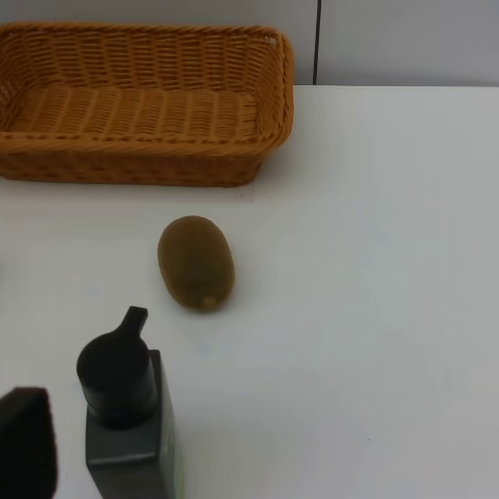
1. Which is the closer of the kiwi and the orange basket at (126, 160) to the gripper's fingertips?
The kiwi.
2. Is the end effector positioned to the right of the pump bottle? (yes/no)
Yes.
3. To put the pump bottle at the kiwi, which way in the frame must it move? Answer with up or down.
Up.
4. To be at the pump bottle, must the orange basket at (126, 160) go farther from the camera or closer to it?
Closer.
